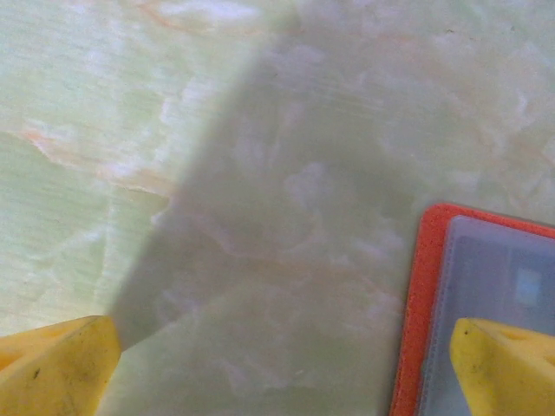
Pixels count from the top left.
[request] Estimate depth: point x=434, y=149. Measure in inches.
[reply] 4 inches
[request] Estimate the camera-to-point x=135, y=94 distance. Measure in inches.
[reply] 4 inches
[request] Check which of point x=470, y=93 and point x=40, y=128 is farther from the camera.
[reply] point x=470, y=93
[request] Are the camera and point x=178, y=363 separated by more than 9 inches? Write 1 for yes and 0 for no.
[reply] 0
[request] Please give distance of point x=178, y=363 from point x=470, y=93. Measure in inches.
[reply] 5 inches
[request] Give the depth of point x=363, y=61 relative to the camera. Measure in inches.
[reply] 4 inches
